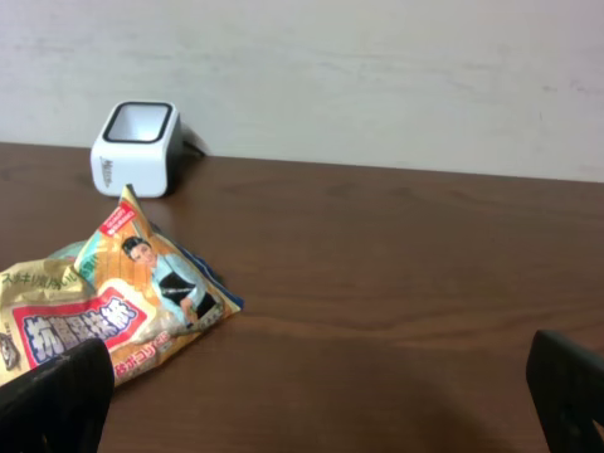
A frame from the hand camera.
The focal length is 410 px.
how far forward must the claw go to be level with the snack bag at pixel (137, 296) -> roughly 162 millimetres
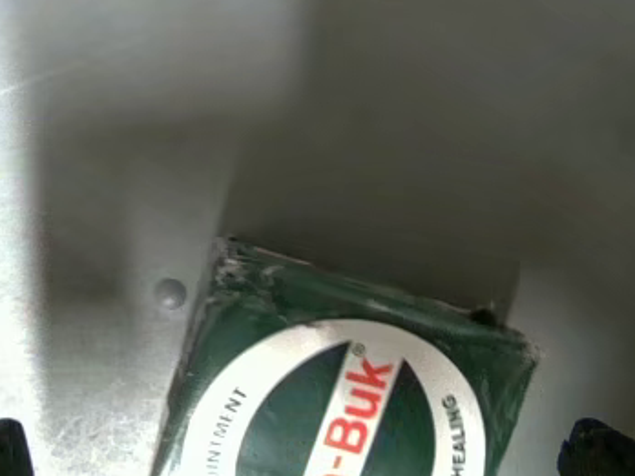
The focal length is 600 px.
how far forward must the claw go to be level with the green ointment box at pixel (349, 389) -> roughly 16 millimetres
